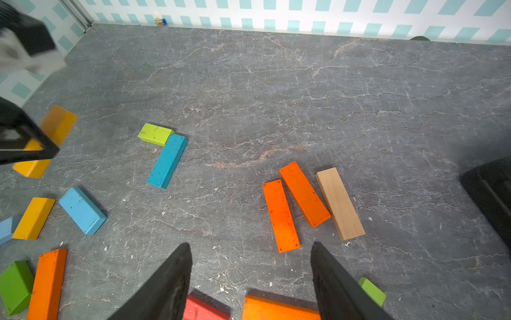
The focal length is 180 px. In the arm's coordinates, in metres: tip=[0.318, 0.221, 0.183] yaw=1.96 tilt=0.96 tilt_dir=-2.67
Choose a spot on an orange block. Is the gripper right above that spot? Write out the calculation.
Orange block: at (286, 237)
Going straight down, the gripper lands at: (266, 257)
Error right in the image ≈ 0.029 m
Error up in the image ≈ 0.023 m
Image right, in the arm's axes = (cos(yaw), sin(yaw)) = (cos(1.96), sin(1.96)) = (-0.379, 0.925)
Image up, in the arm's axes = (-sin(yaw), cos(yaw)) = (-0.925, -0.379)
Move = error right × image right + error up × image up = 0.029 × (-0.379, 0.925) + 0.023 × (-0.925, -0.379) = (-0.032, 0.018) m
New position = tip + move = (0.318, 0.221) + (-0.032, 0.018) = (0.286, 0.239) m
Length of the move = √((-0.032)² + 0.018²) = 0.037 m
Lined up (within 0.02 m)? 0.037 ≥ 0.02, so no
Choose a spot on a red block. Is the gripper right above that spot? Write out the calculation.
Red block: at (199, 310)
Going straight down, the gripper lands at: (266, 257)
Error right in the image ≈ -0.081 m
Error up in the image ≈ -0.053 m
Image right, in the arm's axes = (cos(yaw), sin(yaw)) = (cos(1.96), sin(1.96)) = (-0.379, 0.925)
Image up, in the arm's axes = (-sin(yaw), cos(yaw)) = (-0.925, -0.379)
Move = error right × image right + error up × image up = -0.081 × (-0.379, 0.925) + (-0.053) × (-0.925, -0.379) = (0.080, -0.055) m
New position = tip + move = (0.318, 0.221) + (0.080, -0.055) = (0.398, 0.166) m
Length of the move = √(0.080² + (-0.055)²) = 0.097 m
Lined up (within 0.02 m)? 0.097 ≥ 0.02, so no
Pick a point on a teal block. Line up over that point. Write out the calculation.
Teal block: at (173, 150)
Going straight down, the gripper lands at: (266, 257)
Error right in the image ≈ -0.158 m
Error up in the image ≈ 0.155 m
Image right, in the arm's axes = (cos(yaw), sin(yaw)) = (cos(1.96), sin(1.96)) = (-0.379, 0.925)
Image up, in the arm's axes = (-sin(yaw), cos(yaw)) = (-0.925, -0.379)
Move = error right × image right + error up × image up = -0.158 × (-0.379, 0.925) + 0.155 × (-0.925, -0.379) = (-0.083, -0.205) m
New position = tip + move = (0.318, 0.221) + (-0.083, -0.205) = (0.235, 0.016) m
Length of the move = √((-0.083)² + (-0.205)²) = 0.221 m
Already lined up (within 0.02 m)? 0.221 ≥ 0.02, so no
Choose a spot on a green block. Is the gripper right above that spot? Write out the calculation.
Green block: at (378, 295)
Going straight down, the gripper lands at: (266, 257)
Error right in the image ≈ 0.130 m
Error up in the image ≈ -0.035 m
Image right, in the arm's axes = (cos(yaw), sin(yaw)) = (cos(1.96), sin(1.96)) = (-0.379, 0.925)
Image up, in the arm's axes = (-sin(yaw), cos(yaw)) = (-0.925, -0.379)
Move = error right × image right + error up × image up = 0.130 × (-0.379, 0.925) + (-0.035) × (-0.925, -0.379) = (-0.017, 0.134) m
New position = tip + move = (0.318, 0.221) + (-0.017, 0.134) = (0.301, 0.355) m
Length of the move = √((-0.017)² + 0.134²) = 0.135 m
Lined up (within 0.02 m)? 0.135 ≥ 0.02, so no
